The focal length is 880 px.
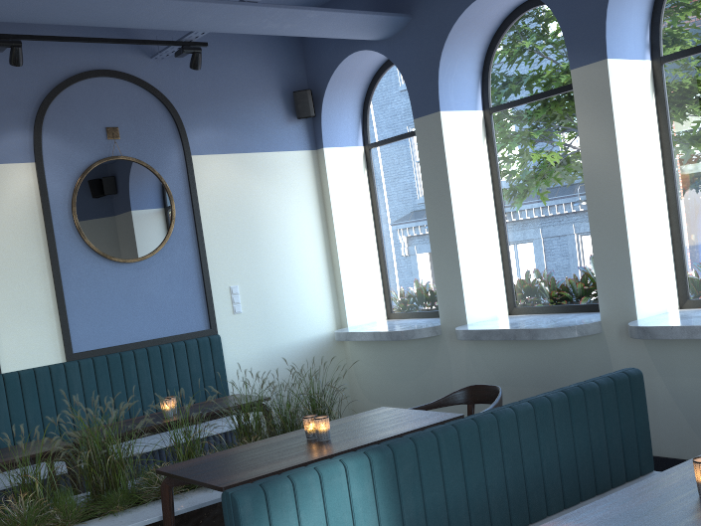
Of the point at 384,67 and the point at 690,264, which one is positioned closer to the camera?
the point at 690,264

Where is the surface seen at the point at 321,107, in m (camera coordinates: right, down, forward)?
(-0.26, -1.42, 8.17)

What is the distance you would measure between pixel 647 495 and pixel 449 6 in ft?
15.5

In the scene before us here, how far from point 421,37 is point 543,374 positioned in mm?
2789

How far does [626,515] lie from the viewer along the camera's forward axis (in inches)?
105

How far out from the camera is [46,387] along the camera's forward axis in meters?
6.61

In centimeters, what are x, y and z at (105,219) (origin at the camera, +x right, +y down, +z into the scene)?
(-193, -34, 705)

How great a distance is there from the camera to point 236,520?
9.32ft

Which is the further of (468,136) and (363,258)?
(363,258)

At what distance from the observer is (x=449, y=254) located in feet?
23.0

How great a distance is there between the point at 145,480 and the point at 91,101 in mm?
3461

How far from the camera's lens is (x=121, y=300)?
7.08 meters

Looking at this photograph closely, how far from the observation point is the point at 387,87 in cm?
817

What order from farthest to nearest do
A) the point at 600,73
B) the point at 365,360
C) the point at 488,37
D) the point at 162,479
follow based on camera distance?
the point at 365,360
the point at 488,37
the point at 600,73
the point at 162,479

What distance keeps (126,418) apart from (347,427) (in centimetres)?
287

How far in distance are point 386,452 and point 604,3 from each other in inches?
145

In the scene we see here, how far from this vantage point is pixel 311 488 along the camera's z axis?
2985 mm

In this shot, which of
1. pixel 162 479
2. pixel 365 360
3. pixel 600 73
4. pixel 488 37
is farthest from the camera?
pixel 365 360

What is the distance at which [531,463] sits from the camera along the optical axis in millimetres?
3624

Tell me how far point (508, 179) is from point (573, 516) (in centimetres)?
464

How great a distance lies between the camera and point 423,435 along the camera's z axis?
10.9 feet

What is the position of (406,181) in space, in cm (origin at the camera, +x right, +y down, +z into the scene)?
(51, -74, 810)

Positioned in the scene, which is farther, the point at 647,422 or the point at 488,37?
the point at 488,37
